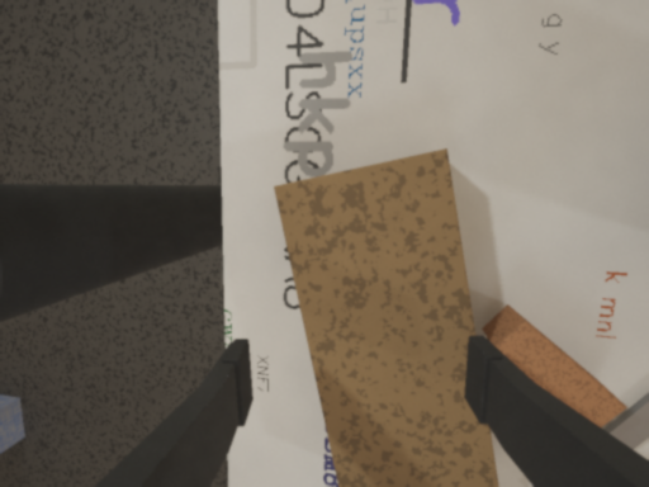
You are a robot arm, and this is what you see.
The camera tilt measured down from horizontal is 76 deg.
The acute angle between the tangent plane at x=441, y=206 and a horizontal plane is 0 deg.
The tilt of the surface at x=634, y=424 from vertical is 89 deg.
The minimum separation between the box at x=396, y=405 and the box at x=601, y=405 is 7 mm.
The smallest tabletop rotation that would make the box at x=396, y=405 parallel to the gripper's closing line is 80 deg.
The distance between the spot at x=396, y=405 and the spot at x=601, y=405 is 82 mm.
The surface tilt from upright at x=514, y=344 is 89 deg.
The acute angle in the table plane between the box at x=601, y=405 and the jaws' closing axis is 41 deg.
